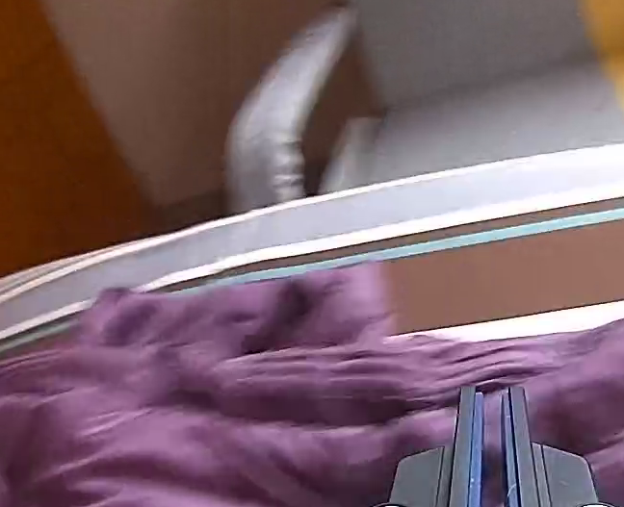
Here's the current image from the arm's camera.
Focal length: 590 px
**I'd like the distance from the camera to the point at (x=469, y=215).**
It's roughly 29.8 centimetres from the lens.

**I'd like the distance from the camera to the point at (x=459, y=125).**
It's roughly 81.1 centimetres from the lens.

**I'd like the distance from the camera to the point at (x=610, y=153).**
It's roughly 28.7 centimetres from the lens.

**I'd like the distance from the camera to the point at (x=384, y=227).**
It's roughly 32.0 centimetres from the lens.

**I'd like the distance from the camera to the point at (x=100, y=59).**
It's roughly 152.4 centimetres from the lens.

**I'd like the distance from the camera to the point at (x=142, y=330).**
It's roughly 27.8 centimetres from the lens.

